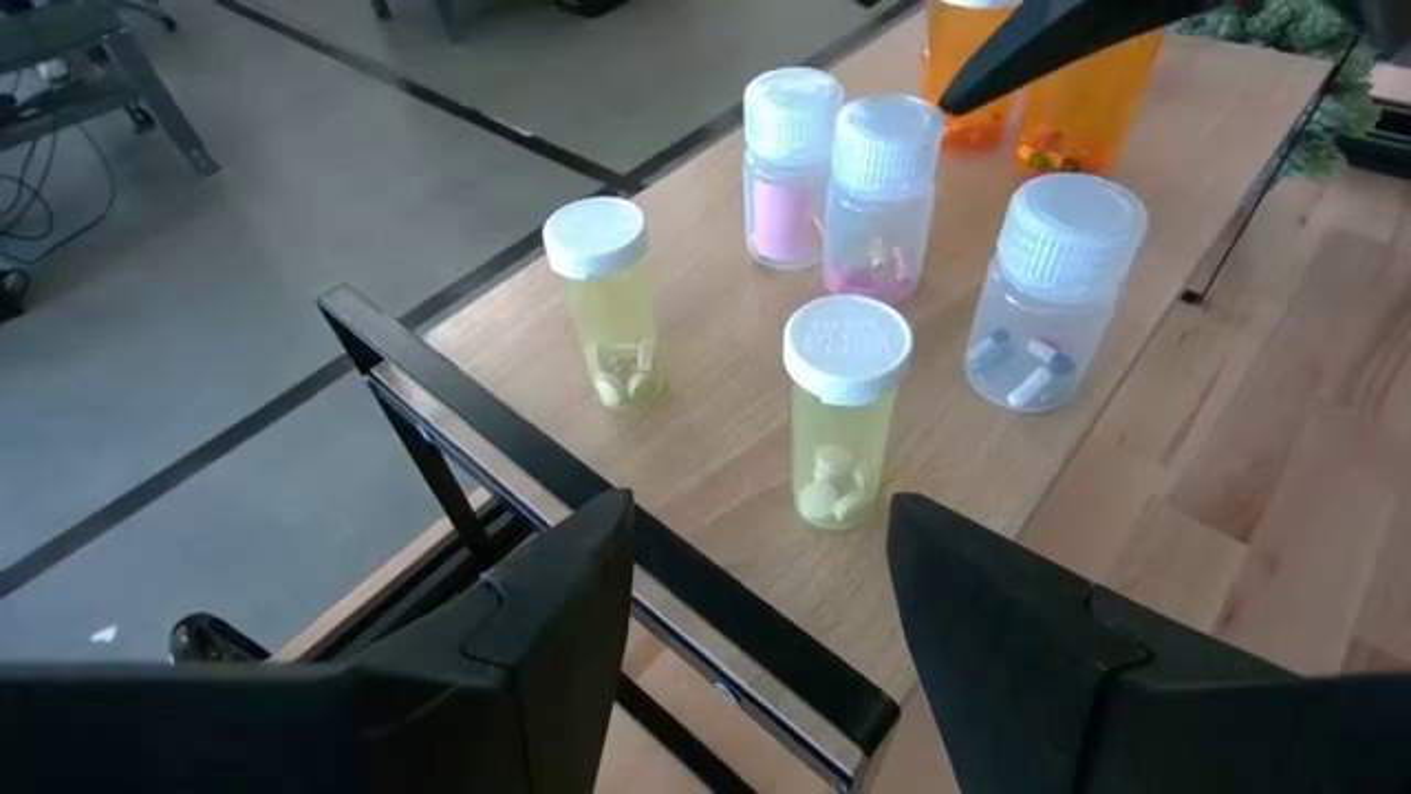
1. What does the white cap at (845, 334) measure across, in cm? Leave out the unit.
2.6
